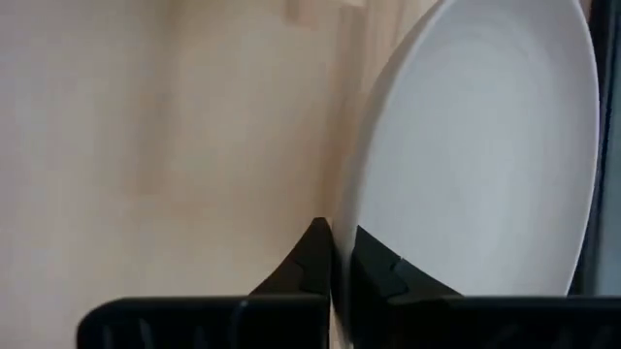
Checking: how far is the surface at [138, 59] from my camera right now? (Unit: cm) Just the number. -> 21.5
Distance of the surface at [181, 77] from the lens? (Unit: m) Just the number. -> 0.223
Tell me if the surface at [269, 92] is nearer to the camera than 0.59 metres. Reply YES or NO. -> YES
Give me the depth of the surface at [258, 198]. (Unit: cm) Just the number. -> 23.9
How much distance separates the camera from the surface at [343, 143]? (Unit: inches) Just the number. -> 10.2
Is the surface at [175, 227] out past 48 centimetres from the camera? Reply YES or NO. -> NO
